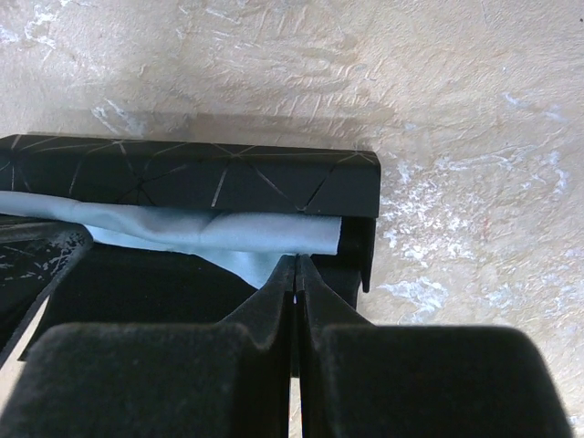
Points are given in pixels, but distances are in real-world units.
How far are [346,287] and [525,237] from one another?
8.4 centimetres

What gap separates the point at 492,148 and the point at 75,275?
0.196 metres

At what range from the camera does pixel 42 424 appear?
2.9cm

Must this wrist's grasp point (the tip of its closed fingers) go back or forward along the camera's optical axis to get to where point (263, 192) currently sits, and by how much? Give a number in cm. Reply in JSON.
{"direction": "back", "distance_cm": 2.0}

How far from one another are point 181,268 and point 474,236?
5.31 inches

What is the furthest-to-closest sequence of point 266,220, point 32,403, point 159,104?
point 159,104, point 266,220, point 32,403

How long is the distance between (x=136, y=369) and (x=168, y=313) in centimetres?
14.6

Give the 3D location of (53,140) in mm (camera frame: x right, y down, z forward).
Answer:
(-102, -35, 148)

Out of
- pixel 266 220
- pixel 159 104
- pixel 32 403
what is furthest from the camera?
pixel 159 104

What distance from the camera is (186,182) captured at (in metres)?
0.132

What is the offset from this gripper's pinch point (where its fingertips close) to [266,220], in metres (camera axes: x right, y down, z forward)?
(-0.010, -0.017, -0.019)

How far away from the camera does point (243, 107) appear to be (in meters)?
0.148

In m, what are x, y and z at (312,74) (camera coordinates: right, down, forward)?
(0.006, -0.059, 0.140)

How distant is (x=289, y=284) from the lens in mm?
109

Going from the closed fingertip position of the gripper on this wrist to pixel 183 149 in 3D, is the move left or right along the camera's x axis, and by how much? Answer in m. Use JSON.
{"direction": "left", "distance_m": 0.043}

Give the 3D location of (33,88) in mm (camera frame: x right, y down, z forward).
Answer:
(-115, -59, 154)

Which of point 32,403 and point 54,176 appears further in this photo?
point 54,176

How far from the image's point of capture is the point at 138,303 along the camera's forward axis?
0.167 meters

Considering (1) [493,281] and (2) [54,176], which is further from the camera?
(1) [493,281]

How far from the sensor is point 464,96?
0.451ft

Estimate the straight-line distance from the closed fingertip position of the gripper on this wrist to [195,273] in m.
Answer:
0.049

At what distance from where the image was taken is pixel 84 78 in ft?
0.491

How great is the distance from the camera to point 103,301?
0.554ft

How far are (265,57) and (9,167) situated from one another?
0.355ft

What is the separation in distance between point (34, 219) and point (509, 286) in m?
0.205

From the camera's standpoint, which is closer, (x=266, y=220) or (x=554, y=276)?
(x=266, y=220)

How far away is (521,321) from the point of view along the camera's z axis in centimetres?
17.8
